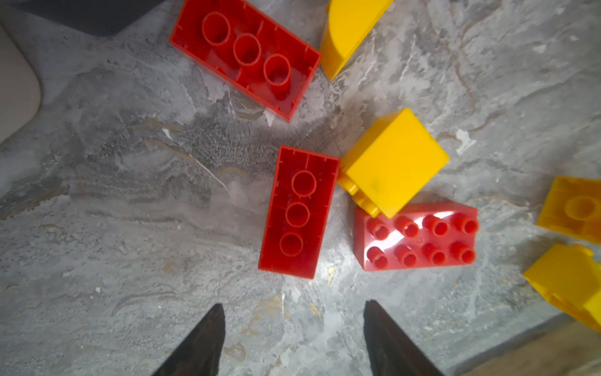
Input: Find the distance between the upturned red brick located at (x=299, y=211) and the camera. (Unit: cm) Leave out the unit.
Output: 11.6
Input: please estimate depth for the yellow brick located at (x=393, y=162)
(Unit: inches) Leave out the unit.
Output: 3.9
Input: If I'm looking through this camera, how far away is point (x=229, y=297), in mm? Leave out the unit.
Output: 144
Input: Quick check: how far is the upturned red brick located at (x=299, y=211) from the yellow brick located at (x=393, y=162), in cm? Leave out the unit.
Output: 5.2
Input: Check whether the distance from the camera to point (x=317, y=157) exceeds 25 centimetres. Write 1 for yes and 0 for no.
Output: 0
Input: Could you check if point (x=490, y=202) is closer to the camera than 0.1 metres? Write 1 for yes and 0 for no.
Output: 0
